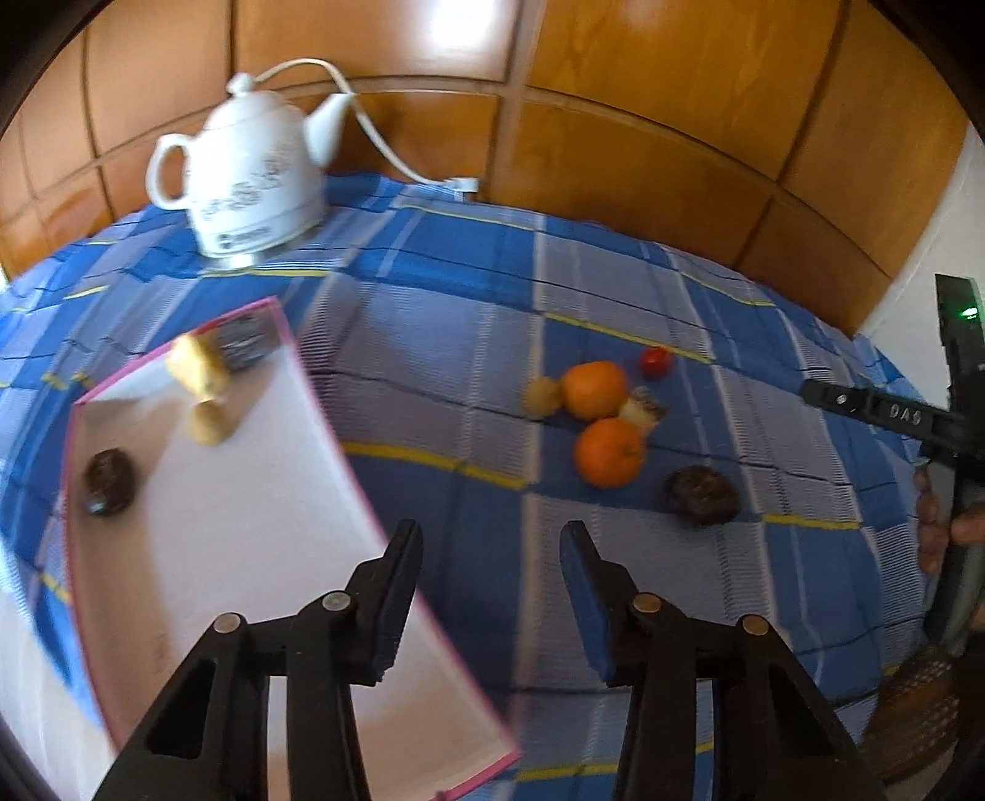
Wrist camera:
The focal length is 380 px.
Suppose someone exchanges the positions of the dark packet near [246, 339] and the brownish chunk; where would the brownish chunk sit relative to the dark packet near [246, 339] in the photo, right or left?
left
To slide the small red tomato near [655, 361] away from the white electric kettle, which way should I push it, right or left, from the camera's view?
right
If air were blown at the small red tomato near [655, 361] from the outside inward toward the photo's middle, which way would the small red tomato near [655, 361] be pushed, right or left?
left
If the camera panned right, would the dark round fruit near [702, 495]'s distance from the centre of the view grow?
no
If the white electric kettle were slid sideways to the nearer side edge of the photo, which edge would it reach, left or right?
left
Would a robot that believes the dark packet near [246, 339] is further right than the brownish chunk in this view be mistaken?
yes
